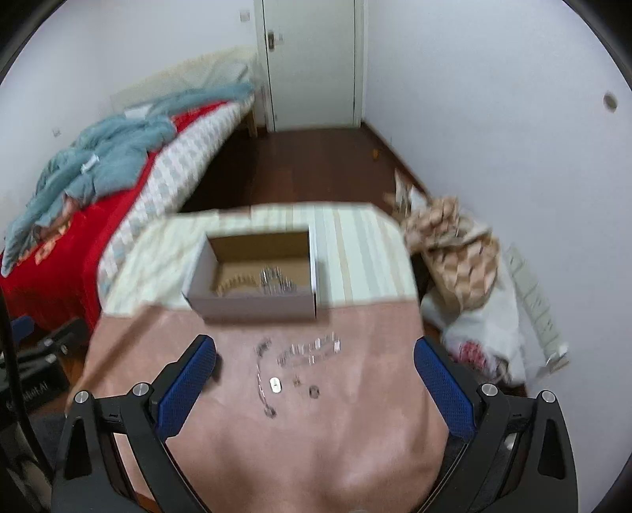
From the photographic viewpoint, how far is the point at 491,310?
0.619 m

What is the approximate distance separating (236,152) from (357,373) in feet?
6.679

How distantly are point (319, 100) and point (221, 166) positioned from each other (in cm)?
116.7

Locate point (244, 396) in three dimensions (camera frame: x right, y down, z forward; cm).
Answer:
(-9.1, 16.7, 27.8)

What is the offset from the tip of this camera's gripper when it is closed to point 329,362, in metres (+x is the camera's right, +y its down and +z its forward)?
(0.020, 0.089, 0.180)

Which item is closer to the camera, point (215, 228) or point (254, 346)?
point (254, 346)

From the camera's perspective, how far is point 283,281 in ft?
1.299

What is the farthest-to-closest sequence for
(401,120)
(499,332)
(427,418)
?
(401,120) → (499,332) → (427,418)

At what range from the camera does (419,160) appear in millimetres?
1242

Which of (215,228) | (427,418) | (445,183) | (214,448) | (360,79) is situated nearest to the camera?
(214,448)

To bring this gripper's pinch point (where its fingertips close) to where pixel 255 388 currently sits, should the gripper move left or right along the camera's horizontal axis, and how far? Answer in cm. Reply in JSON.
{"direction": "left", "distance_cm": 7.8}

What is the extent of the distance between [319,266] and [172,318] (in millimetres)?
270

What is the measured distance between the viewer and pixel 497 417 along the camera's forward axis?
4.7 cm

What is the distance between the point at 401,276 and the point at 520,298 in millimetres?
589

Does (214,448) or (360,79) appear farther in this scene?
(360,79)

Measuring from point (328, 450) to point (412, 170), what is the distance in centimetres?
152.5

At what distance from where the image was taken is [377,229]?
1.510ft

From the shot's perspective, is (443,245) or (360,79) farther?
(360,79)

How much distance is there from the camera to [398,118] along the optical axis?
1.363 m

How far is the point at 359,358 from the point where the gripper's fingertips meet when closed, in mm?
210

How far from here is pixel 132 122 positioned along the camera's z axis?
75.4cm

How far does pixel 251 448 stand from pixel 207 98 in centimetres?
199.2

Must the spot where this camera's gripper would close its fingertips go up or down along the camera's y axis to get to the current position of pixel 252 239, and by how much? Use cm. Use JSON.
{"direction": "up", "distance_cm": 8.3}

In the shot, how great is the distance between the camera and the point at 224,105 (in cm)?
128.5

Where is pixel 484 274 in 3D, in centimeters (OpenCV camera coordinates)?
(53.6, 1.9, 62.9)

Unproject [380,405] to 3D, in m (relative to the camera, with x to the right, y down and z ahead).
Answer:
(0.085, 0.174, 0.267)

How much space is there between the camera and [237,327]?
0.345 m
